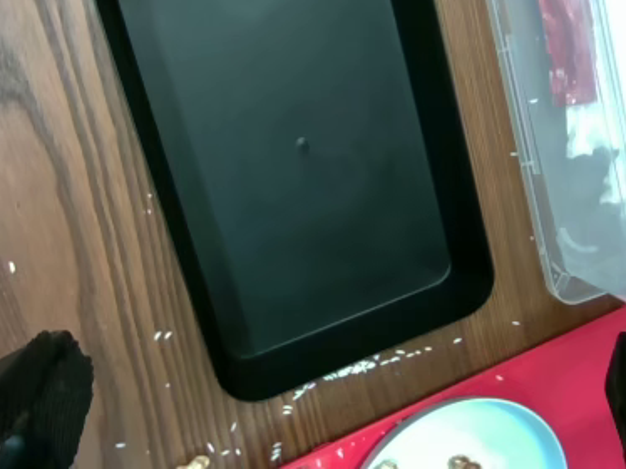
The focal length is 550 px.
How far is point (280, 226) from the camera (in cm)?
35.4
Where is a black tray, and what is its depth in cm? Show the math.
Pixel: (265, 2)
Edges: (152, 176), (450, 85)
Size in the image = √((450 - 152)² + (176 - 85)²) = 312 px
Physical size ≈ 19.6 cm
Depth = focal length · physical size / size in the image = 550 · 19.6 / 312 = 34.6 cm
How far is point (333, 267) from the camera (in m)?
0.368
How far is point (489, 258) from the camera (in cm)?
37.2
